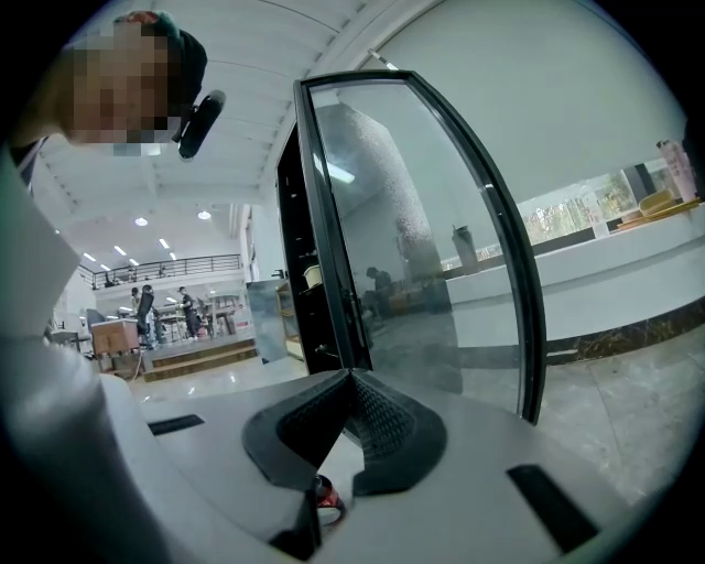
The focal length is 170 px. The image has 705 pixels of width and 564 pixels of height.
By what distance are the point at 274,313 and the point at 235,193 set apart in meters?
2.631

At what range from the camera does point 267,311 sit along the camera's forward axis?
5.046 feet

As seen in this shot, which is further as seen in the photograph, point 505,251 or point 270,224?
point 270,224

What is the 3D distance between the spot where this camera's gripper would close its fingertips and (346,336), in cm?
15.3

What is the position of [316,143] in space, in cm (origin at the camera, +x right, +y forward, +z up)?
(-7.6, 27.8, 29.2)

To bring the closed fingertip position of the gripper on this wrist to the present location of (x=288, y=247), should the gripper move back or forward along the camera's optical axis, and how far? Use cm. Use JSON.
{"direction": "forward", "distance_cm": 46.8}

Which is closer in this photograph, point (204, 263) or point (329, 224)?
point (329, 224)

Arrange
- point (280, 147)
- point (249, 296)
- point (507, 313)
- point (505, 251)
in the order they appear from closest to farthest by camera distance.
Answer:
point (505, 251)
point (507, 313)
point (249, 296)
point (280, 147)

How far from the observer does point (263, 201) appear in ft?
8.924

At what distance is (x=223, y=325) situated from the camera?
240.1 centimetres

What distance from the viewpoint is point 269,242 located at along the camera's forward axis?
259.1 centimetres

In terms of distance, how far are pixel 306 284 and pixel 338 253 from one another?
0.336 m

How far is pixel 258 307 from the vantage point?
1497 millimetres

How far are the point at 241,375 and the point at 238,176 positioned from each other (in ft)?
10.309

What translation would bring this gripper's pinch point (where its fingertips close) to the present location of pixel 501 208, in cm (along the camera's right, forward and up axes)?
(29.3, 13.4, 20.1)

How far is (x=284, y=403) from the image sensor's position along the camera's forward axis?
0.068 m

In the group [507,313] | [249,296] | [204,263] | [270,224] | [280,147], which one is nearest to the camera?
[507,313]

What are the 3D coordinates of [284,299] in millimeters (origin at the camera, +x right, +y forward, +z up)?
(-716, 1650, -146)

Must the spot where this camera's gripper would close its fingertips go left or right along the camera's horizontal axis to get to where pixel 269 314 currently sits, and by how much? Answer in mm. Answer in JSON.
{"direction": "left", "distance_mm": 833}

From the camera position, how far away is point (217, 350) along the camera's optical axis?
1741 millimetres

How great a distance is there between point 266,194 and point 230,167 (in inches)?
30.56

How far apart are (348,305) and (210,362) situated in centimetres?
218.3

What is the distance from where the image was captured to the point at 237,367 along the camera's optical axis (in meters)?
1.427

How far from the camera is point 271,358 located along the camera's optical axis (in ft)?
4.822

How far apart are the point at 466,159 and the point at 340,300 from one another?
15.72 inches

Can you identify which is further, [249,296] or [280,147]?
[280,147]

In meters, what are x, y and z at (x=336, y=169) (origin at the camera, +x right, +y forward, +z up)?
(-0.035, 0.299, 0.238)
